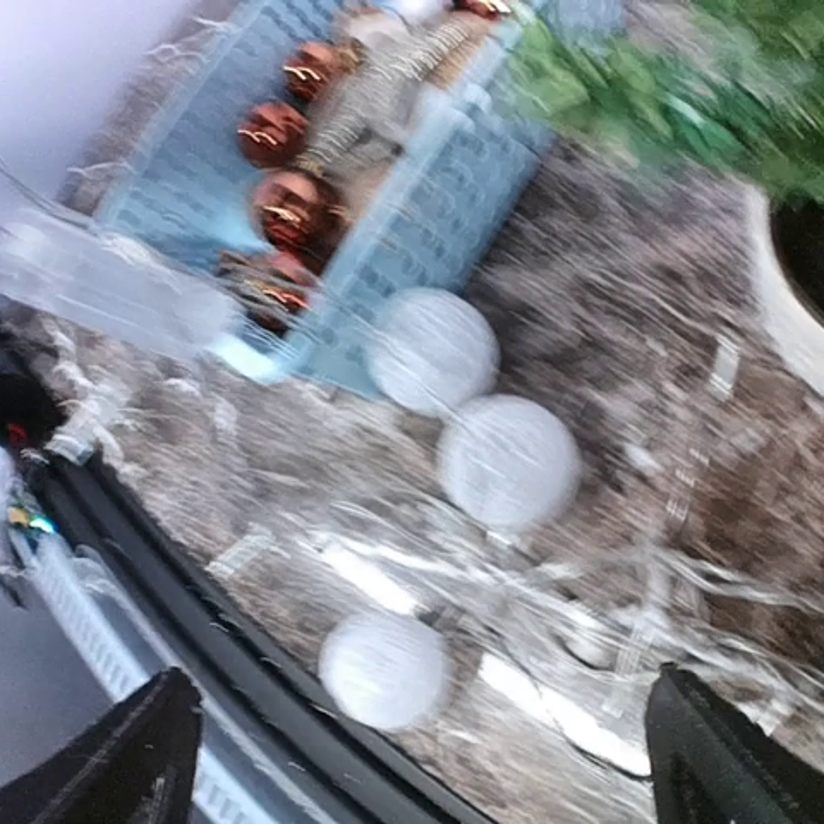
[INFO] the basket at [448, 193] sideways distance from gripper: 1.1 cm to the right
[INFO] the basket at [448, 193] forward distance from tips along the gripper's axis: 18.8 cm
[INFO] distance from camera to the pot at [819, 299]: 15.9 cm
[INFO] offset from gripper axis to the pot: 13.0 cm to the right; 5.2 cm up
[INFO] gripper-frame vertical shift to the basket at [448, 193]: 6.9 cm up
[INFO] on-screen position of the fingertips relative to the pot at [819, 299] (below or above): below
